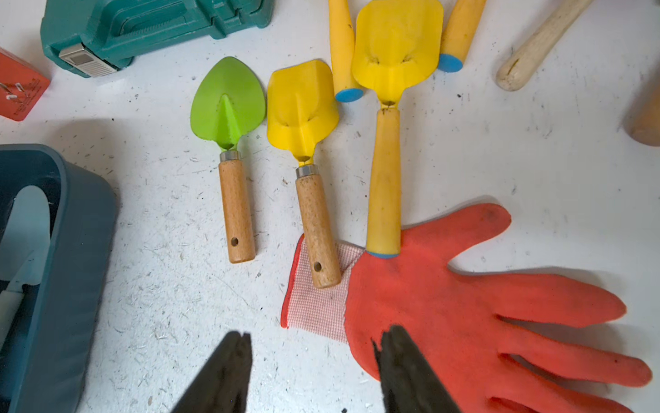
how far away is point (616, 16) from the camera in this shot 251 mm
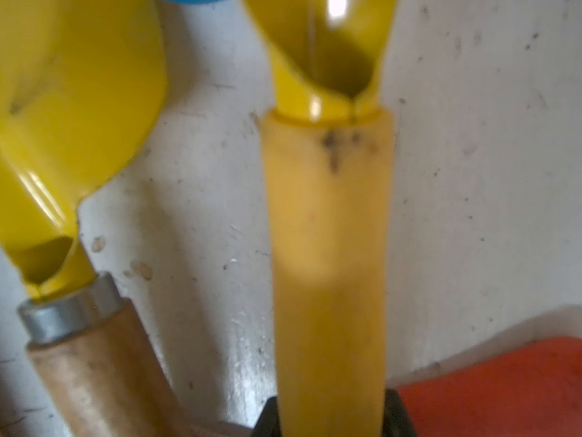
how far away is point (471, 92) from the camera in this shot 85 mm
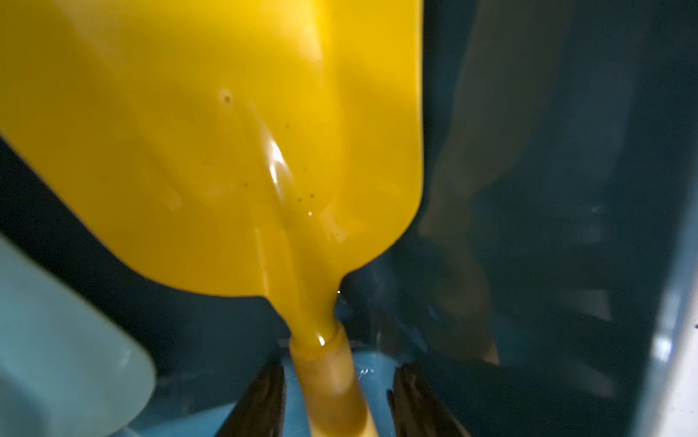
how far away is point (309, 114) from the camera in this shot 65 mm
